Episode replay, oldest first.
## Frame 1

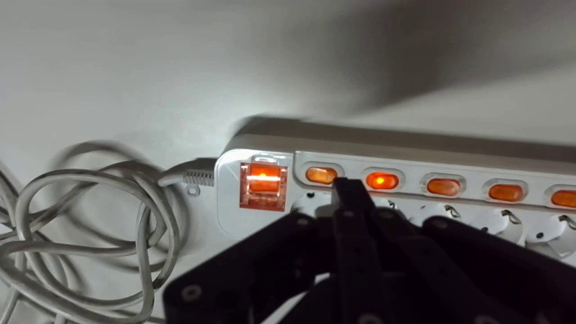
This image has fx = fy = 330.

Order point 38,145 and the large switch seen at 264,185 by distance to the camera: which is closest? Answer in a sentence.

The large switch seen at 264,185 sits closer.

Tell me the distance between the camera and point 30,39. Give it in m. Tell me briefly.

0.241 m.

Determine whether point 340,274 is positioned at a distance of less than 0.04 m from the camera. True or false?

false

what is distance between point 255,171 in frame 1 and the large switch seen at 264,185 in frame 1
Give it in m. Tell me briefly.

About 0.012 m apart.

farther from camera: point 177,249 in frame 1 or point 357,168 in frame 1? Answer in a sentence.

Point 177,249 in frame 1 is further away.

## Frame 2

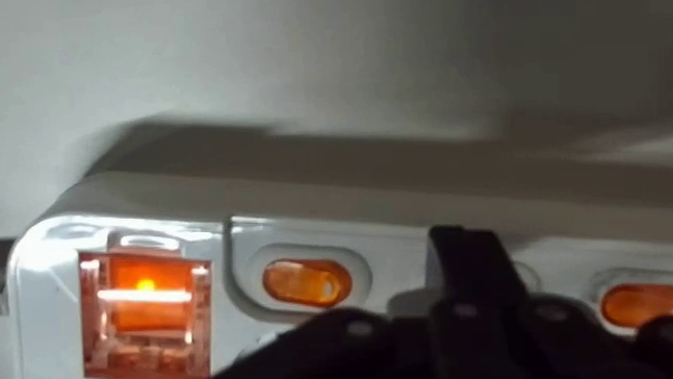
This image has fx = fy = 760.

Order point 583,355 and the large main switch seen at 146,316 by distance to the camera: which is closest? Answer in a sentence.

Point 583,355 sits closer.

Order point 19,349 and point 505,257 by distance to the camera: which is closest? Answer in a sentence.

It's point 505,257.

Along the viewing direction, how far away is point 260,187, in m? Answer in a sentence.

That's 0.209 m.

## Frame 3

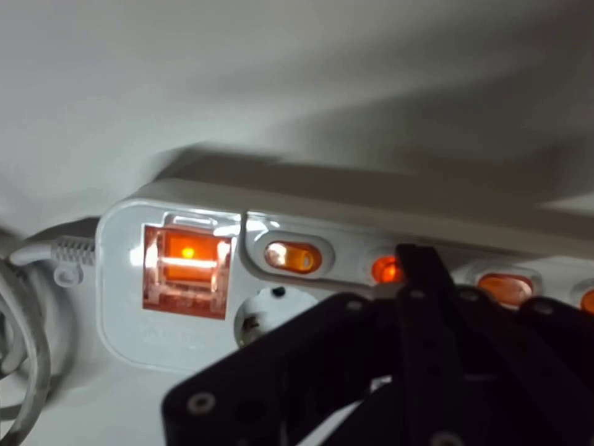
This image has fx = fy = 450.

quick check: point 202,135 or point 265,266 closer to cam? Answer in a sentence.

That's point 265,266.

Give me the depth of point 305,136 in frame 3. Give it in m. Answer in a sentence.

Its depth is about 0.198 m.

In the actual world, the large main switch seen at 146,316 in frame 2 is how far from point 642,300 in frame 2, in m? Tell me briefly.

Just about 0.123 m.

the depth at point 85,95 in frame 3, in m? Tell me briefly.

0.202 m.

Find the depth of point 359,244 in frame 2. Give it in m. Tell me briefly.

0.189 m.

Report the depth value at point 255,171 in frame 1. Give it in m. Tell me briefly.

Close to 0.232 m.

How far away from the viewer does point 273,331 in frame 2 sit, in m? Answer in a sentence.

It's roughly 0.194 m from the lens.

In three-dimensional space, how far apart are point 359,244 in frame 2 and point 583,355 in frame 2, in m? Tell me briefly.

Around 0.081 m, point to point.

